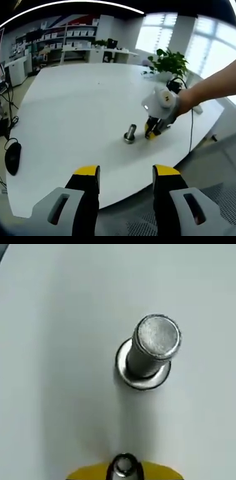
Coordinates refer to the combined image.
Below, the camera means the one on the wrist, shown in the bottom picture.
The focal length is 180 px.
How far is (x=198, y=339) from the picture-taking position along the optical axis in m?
0.133

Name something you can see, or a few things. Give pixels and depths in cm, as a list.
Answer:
- upright threaded stud (148, 352): 6.3 cm
- small washer (124, 465): 11.1 cm

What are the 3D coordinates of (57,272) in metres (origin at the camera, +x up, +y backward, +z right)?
(0.089, -0.149, -0.058)

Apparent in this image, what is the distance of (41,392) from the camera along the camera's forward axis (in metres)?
0.125

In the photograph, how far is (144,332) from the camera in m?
0.063

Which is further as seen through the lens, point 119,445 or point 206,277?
point 206,277

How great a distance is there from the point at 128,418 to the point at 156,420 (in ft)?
0.066

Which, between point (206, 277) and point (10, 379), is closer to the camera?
point (10, 379)

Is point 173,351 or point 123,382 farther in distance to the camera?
point 123,382

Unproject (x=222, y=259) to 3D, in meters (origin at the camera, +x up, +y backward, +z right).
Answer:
(0.125, -0.155, 0.119)

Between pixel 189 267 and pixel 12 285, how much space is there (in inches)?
7.08

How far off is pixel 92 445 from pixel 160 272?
15.8 centimetres

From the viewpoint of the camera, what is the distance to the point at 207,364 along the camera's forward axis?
0.128 m

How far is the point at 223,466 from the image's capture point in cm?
11.0

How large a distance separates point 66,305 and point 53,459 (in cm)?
12.5

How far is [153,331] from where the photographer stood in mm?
63

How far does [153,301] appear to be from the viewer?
140 millimetres

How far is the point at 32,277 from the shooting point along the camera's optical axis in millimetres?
150
